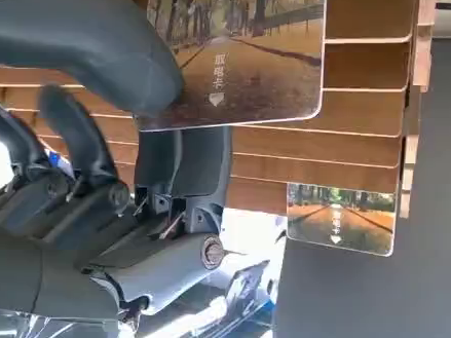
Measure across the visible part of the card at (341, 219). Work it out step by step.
Real size ≈ 5.4 cm
Endpoints: (286, 213), (395, 226)
Size in the image = √((395 - 286)² + (226 - 213)²) = 110 px
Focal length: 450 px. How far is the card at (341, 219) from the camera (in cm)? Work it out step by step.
Depth = focal length · real size / size in the image = 450 · 5.4 / 110 = 22.1 cm
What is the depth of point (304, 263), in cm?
28.5
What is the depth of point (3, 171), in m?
3.528
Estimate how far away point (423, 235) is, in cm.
27.3
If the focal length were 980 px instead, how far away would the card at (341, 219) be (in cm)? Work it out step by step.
Depth = focal length · real size / size in the image = 980 · 5.4 / 110 = 48.1 cm
